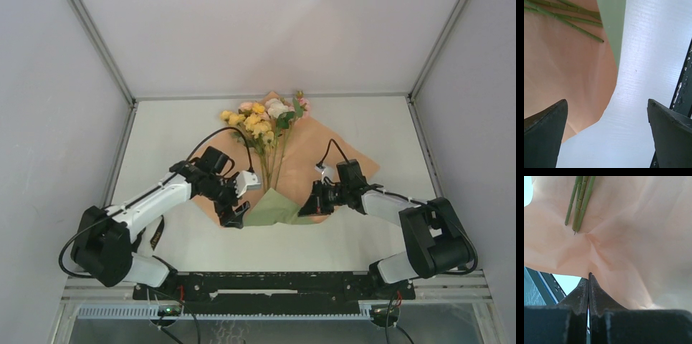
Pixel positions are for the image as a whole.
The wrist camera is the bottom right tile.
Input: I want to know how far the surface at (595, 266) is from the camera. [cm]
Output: 18.7
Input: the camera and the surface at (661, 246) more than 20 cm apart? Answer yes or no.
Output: no
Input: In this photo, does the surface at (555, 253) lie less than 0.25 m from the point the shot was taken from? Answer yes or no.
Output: yes
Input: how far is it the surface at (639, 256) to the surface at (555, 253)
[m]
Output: 0.094
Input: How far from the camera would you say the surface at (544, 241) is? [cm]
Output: 18.3
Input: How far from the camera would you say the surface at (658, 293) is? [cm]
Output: 15.6
